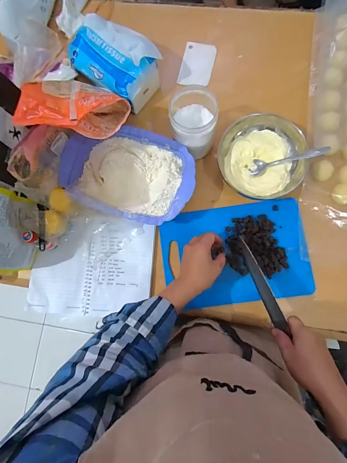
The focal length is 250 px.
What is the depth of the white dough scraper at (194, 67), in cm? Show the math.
Opposite edges: (202, 43), (191, 85)
Physical span across the line of sight: about 10.2 cm
Span in pixels = sqrt((202 - 191)^2 + (85 - 43)^2) = 43 px
Distance from the camera = focal length * physical span / span in pixels = 250 * 10.2 / 43 = 59.3 cm
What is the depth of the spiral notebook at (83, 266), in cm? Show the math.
Opposite edges: (31, 270), (152, 270)
Physical span across the line of sight: about 25.5 cm
Span in pixels = 152 - 31 = 121 px
Distance from the camera = focal length * physical span / span in pixels = 250 * 25.5 / 121 = 52.7 cm
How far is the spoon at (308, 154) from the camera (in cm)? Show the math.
Opposite edges: (249, 168), (326, 154)
Physical span across the line of sight: about 15.6 cm
Span in pixels = sqrt((326 - 249)^2 + (168 - 154)^2) = 78 px
Distance from the camera = focal length * physical span / span in pixels = 250 * 15.6 / 78 = 50.0 cm
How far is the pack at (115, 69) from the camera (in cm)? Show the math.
Opposite edges: (77, 29), (158, 89)
Physical span across the line of sight: about 22.0 cm
Span in pixels = sqrt((158 - 77)^2 + (89 - 29)^2) = 101 px
Distance from the camera = focal length * physical span / span in pixels = 250 * 22.0 / 101 = 54.5 cm
